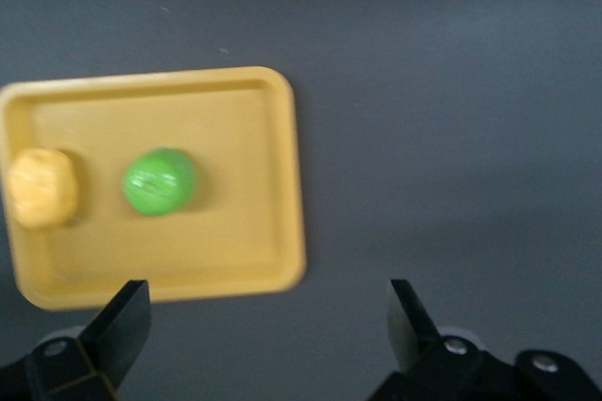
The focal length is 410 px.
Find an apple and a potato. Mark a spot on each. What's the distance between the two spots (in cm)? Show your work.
Apple: pixel (160, 182), depth ≈ 43.1 cm
Potato: pixel (43, 187), depth ≈ 44.0 cm
Gap across the image ≈ 13.2 cm
Depth gap = 44.0 - 43.1 = 0.9 cm
Straight-line distance = √(gap across the image² + depth gap²) = √(13.2² + 0.9²) = 13.2 cm
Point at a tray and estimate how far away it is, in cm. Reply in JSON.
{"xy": [264, 243], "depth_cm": 50.4}
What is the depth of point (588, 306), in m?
0.54
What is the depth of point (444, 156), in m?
0.50
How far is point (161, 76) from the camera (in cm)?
45.0
